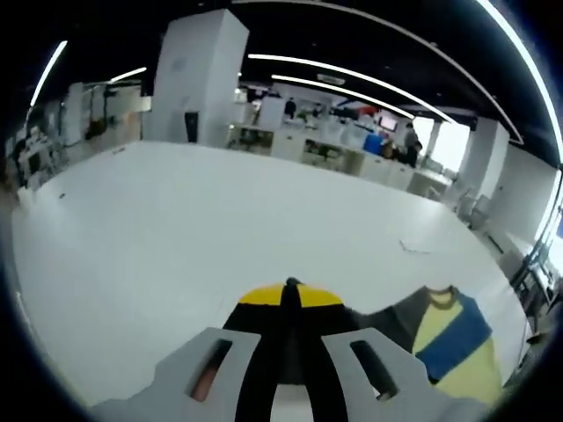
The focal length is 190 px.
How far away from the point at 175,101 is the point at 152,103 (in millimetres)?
490

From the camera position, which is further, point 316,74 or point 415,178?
point 316,74

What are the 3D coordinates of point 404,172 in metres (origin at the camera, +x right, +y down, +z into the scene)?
(1.561, -0.451, 2.164)

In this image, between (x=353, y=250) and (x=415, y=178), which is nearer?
(x=353, y=250)

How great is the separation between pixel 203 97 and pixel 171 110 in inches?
21.59

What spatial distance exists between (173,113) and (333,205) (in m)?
2.595

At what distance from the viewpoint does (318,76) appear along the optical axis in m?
4.975

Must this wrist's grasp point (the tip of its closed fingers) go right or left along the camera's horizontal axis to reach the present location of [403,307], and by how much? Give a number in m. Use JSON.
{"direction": "right", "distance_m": 0.234}

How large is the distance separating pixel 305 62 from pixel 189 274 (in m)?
5.339

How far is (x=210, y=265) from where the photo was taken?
12.36 inches

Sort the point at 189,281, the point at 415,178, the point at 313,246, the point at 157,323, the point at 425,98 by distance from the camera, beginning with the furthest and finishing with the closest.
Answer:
the point at 425,98, the point at 415,178, the point at 313,246, the point at 189,281, the point at 157,323

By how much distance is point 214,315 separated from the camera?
23.1 cm

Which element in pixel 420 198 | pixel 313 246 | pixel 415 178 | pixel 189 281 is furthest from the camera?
pixel 415 178

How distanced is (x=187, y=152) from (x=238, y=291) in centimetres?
85.6

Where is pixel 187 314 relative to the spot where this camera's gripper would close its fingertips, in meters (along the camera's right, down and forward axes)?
(-0.151, 0.113, 0.093)

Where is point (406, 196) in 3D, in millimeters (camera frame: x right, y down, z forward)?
(683, -55, 930)

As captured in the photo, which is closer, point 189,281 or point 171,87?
point 189,281

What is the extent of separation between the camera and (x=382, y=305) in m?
0.295

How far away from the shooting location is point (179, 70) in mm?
1744

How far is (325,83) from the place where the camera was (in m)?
5.190

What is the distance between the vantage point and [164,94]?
6.195 ft

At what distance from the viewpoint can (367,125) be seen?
5.143m

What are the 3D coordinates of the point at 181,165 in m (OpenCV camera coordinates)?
(-0.461, -0.173, 0.694)

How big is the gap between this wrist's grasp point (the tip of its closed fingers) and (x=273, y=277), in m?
0.219

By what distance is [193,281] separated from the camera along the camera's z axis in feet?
0.896

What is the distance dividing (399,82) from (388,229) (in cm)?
496.5

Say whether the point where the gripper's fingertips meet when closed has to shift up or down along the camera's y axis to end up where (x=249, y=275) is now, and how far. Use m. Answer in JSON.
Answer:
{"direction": "down", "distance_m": 0.076}
